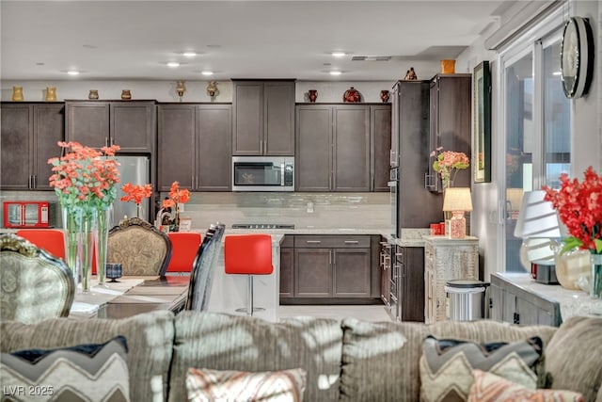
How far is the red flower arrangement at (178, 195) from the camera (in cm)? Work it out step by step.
Edge pixels: (163, 200), (189, 200)
True span ~ 25.7 cm
Span in pixels = 189 - 163 = 26 px
Focal length ~ 670 px
Depth = focal length * true span / span in pixels = 670 * 25.7 / 26 = 662.3 cm
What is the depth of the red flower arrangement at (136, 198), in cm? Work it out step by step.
Edge pixels: (137, 184), (137, 217)
True span ~ 25.2 cm
Span in pixels = 217 - 184 = 33 px
Depth = focal length * true span / span in pixels = 670 * 25.2 / 33 = 511.6 cm
